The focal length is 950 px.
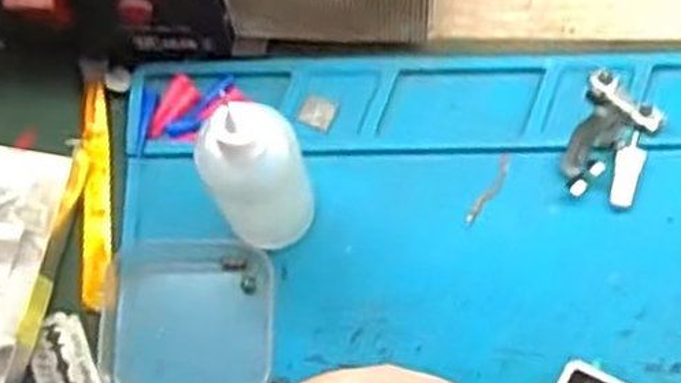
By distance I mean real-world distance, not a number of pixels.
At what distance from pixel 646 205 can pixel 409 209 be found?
9.3cm

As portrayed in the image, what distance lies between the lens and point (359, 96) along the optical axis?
0.393m

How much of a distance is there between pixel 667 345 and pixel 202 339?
6.95 inches

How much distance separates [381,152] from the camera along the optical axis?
1.253 feet

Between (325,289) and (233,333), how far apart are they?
39 mm

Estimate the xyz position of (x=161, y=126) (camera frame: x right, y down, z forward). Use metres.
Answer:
(-0.072, -0.025, 0.396)

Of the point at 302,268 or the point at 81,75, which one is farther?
the point at 81,75

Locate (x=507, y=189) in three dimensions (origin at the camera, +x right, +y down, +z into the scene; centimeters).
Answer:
(6.6, -0.1, 37.5)

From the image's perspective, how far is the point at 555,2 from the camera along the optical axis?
0.410 metres

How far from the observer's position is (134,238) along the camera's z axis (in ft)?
1.243

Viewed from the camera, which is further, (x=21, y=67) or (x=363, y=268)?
(x=21, y=67)

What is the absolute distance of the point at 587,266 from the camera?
36.2cm

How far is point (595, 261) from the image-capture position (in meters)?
0.362

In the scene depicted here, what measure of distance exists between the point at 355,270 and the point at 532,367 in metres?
0.078

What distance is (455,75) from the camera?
1.299 ft

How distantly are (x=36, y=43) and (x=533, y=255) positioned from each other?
218 mm

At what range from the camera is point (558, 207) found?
370 millimetres

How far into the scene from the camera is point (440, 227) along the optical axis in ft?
1.228

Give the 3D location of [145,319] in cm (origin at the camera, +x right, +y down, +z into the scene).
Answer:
(-7.4, 4.9, 36.5)

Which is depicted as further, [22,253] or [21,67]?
[21,67]
